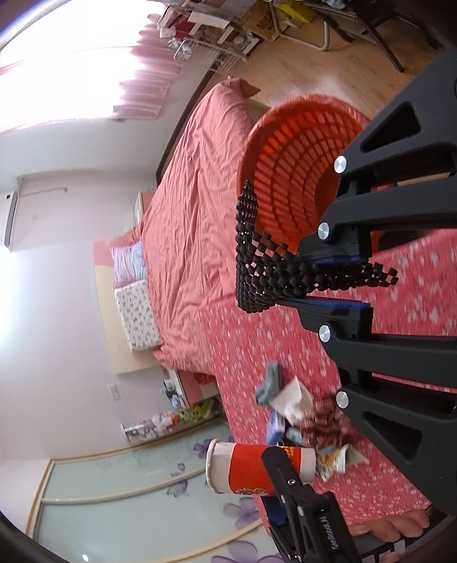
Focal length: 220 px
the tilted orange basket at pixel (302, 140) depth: 0.33 metres
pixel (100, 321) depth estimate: 1.97 metres
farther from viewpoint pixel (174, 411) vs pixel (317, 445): Pixel (174, 411)
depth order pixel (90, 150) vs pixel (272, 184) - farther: Pixel (90, 150)
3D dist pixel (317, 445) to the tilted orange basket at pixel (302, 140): 0.50 metres
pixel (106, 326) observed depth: 1.93 metres
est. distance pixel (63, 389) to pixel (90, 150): 2.73 metres
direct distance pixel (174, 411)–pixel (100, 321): 1.23 metres
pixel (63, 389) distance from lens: 1.54 metres
